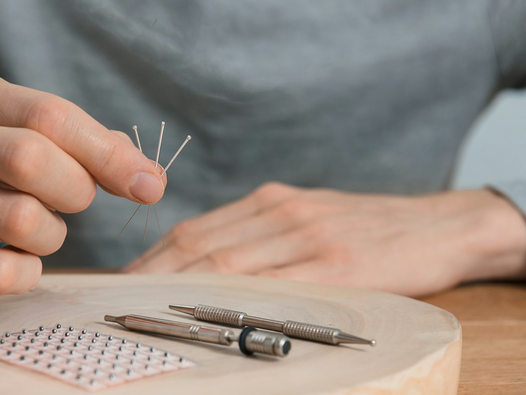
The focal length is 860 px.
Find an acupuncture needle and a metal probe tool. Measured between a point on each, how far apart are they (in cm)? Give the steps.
Acupuncture needle: pixel (155, 168), depth ≈ 35.0 cm
Metal probe tool: pixel (273, 326), depth ≈ 34.7 cm
Offset across the image ≈ 8.0 cm
Depth offset = 35.0 - 34.7 = 0.3 cm
Straight-line distance = √(offset across the image² + depth offset²) = √(8.0² + 0.3²) = 8.0 cm
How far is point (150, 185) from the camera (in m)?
0.344
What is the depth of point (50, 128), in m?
0.332
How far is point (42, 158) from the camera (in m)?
0.325
